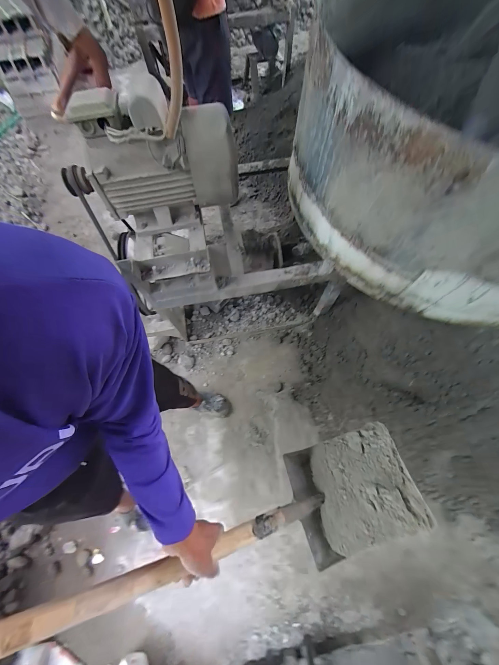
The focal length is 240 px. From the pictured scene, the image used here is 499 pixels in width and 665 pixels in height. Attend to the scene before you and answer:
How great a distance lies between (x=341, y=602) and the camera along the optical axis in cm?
101.9

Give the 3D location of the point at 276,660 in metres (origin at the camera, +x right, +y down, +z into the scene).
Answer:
(0.108, 1.288, 0.953)

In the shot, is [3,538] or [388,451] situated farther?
[3,538]

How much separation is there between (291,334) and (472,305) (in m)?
0.838

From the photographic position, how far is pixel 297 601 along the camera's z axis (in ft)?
3.416

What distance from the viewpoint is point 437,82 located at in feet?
2.814

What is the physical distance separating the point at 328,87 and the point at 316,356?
1082 millimetres

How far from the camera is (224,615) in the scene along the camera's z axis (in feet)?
3.423

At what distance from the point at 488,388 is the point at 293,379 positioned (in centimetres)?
79.3

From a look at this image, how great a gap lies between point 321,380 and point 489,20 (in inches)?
55.90

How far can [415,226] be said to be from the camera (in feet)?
2.069

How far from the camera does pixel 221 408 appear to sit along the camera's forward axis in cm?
126.3

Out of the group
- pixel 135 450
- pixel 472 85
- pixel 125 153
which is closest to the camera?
pixel 135 450

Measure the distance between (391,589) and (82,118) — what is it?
203.7 cm

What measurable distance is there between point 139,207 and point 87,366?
30.28 inches

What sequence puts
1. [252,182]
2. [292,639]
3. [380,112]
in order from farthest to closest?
1. [252,182]
2. [292,639]
3. [380,112]

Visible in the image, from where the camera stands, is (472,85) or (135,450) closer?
(135,450)

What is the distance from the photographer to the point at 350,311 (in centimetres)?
129.4

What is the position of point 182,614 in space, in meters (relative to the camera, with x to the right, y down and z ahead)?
(-0.287, 1.201, 1.035)

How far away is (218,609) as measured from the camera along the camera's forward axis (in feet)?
3.443

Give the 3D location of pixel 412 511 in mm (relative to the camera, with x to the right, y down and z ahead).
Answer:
(339, 374, 506)

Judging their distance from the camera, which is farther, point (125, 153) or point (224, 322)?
point (224, 322)

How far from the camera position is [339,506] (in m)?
0.577
